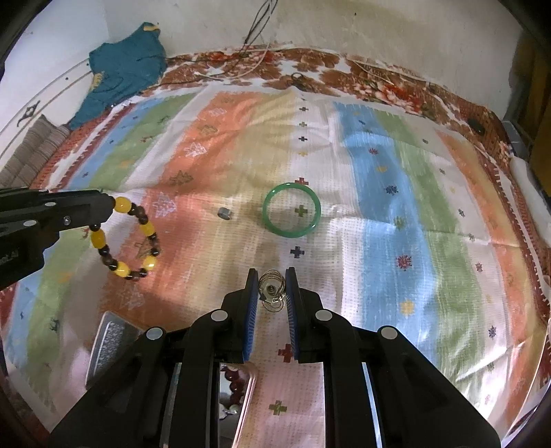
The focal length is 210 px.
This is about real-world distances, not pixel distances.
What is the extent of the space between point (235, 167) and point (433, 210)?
33.7 cm

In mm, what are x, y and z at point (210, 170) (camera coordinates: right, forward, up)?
(-102, 316, 87)

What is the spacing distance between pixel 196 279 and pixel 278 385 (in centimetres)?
14.4

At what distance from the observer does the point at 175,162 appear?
328 millimetres

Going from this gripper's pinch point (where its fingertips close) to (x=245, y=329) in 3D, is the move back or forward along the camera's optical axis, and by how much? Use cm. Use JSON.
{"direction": "back", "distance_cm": 5.6}

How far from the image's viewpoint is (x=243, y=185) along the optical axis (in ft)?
0.944

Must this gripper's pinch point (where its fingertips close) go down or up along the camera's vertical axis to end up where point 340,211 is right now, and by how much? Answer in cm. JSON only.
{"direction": "up", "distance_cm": 5.4}

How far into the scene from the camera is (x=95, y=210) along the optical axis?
93mm

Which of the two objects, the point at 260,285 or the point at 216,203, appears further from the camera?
the point at 216,203

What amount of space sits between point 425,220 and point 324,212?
0.566ft

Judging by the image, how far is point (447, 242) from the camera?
25.2 cm

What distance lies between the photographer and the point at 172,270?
227mm

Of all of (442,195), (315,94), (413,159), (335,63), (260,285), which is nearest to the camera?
(260,285)

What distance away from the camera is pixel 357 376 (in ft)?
0.156

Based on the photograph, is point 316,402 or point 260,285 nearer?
point 260,285

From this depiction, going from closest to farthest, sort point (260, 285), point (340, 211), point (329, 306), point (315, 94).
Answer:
point (260, 285)
point (329, 306)
point (340, 211)
point (315, 94)

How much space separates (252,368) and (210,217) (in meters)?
0.189

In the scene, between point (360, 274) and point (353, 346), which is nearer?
point (353, 346)

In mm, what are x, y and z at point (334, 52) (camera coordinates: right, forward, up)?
(234, 602, 676)

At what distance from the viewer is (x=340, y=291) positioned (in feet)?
0.702

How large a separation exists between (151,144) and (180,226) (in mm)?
233

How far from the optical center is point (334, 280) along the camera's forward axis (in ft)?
0.727

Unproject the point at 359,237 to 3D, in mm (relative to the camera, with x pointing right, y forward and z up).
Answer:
(106, 253, -16)

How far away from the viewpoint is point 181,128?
38.2 centimetres

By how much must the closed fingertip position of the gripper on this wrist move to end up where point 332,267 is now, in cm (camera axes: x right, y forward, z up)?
(6.4, 10.1, -1.1)

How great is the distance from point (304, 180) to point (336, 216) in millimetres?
79

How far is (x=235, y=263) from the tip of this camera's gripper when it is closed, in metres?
0.116
